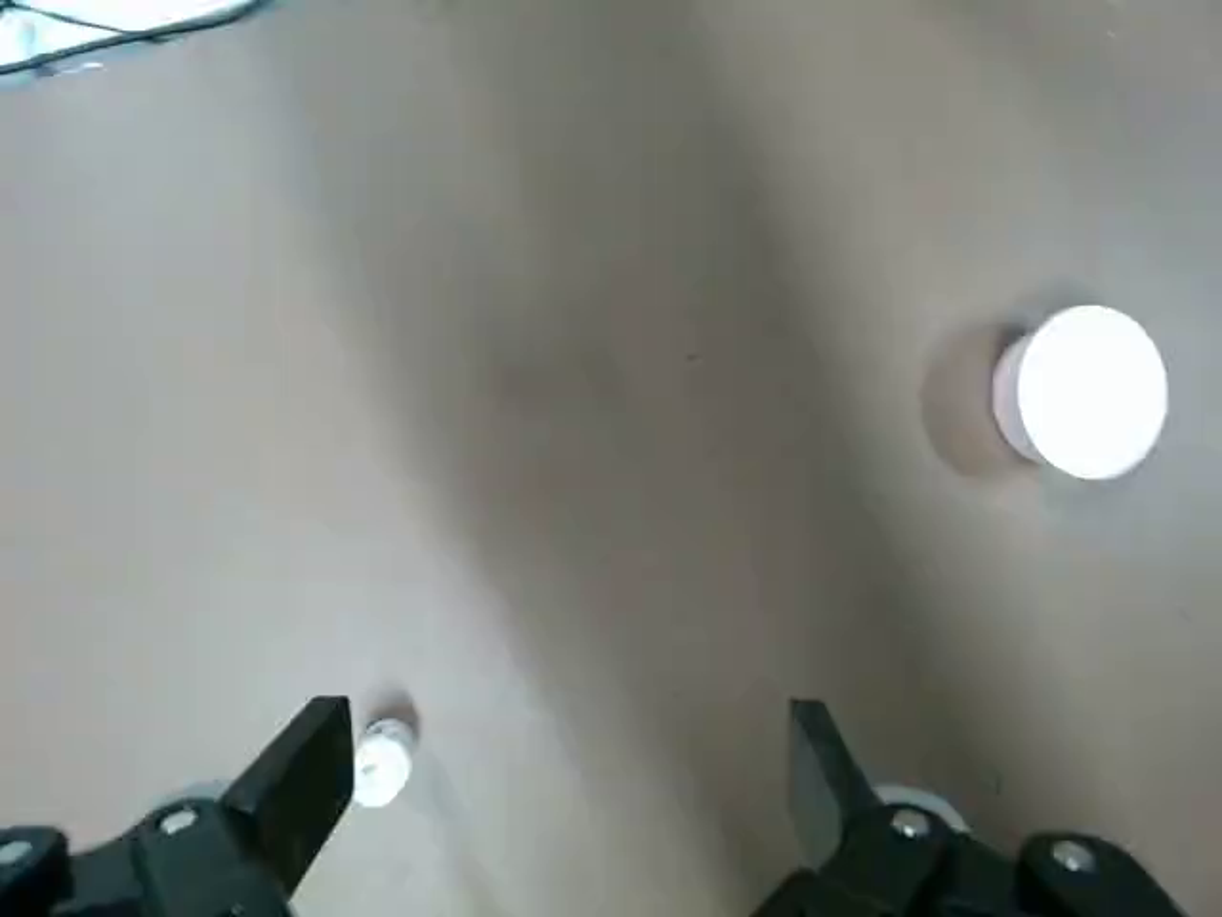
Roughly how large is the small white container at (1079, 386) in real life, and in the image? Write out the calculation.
Real size: about 11.9 cm
Edges: (1002, 357), (1164, 421)
Size in pixels = sqrt((1164 - 1002)^2 + (421 - 357)^2) = 174 px
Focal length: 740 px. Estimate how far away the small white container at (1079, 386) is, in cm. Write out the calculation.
Depth = focal length * real size / size in pixels = 740 * 11.9 / 174 = 50.6 cm
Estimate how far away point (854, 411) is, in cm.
53.3
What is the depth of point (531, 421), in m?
0.491
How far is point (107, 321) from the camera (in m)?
0.442
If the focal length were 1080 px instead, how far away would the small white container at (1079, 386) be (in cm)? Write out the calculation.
Depth = focal length * real size / size in pixels = 1080 * 11.9 / 174 = 73.9 cm
